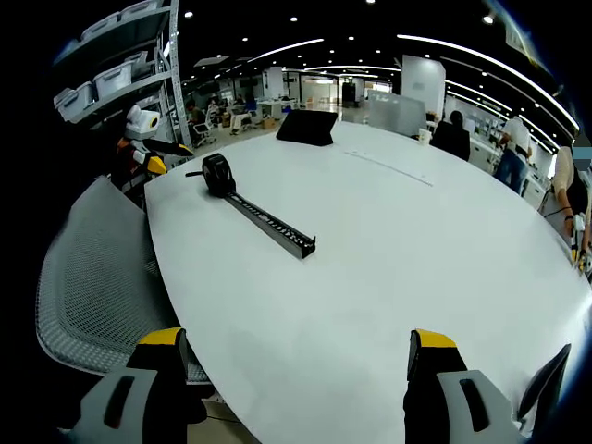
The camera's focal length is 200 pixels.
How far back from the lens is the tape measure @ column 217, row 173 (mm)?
367mm
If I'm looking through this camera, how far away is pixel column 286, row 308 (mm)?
191mm
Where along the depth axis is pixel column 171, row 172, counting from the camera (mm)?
592mm
